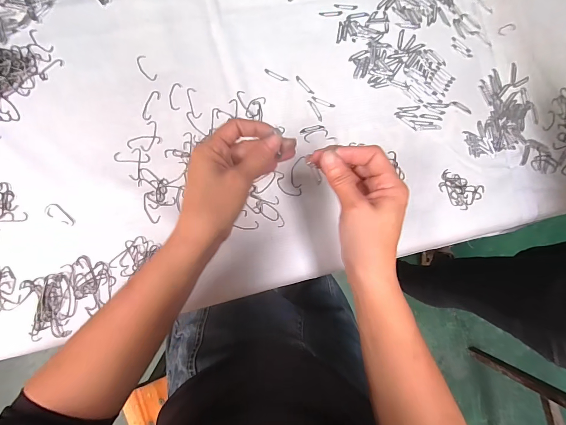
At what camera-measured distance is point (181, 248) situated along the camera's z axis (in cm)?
24.7

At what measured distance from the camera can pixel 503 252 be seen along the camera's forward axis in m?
1.33

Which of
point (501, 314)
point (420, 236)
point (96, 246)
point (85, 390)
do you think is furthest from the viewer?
point (501, 314)

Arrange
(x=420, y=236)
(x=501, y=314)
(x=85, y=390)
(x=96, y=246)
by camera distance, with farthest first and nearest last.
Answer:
1. (x=501, y=314)
2. (x=420, y=236)
3. (x=96, y=246)
4. (x=85, y=390)

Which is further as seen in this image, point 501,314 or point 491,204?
point 501,314

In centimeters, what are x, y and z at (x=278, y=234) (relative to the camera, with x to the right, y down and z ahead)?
(-0.6, 2.8, 40.9)

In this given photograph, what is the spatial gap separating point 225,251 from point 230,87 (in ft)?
0.72

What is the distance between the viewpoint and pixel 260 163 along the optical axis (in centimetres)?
26.7

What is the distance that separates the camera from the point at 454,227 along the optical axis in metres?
0.44

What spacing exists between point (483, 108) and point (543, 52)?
13.8 cm

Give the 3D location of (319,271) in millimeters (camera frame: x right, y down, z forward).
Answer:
(47, 77, 404)

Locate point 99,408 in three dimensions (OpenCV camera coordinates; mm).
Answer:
(-144, 154, 244)

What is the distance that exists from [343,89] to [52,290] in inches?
17.73

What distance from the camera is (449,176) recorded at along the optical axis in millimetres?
439

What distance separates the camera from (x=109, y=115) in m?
0.40

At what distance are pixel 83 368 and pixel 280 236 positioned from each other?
0.24 metres

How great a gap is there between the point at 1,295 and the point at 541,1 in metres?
0.85

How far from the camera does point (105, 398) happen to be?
0.801ft

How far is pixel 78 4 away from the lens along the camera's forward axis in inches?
15.88

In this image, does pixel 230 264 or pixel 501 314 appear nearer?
pixel 230 264

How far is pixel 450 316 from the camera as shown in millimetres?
1237

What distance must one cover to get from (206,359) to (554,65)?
0.67 metres

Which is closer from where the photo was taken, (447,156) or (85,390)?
(85,390)
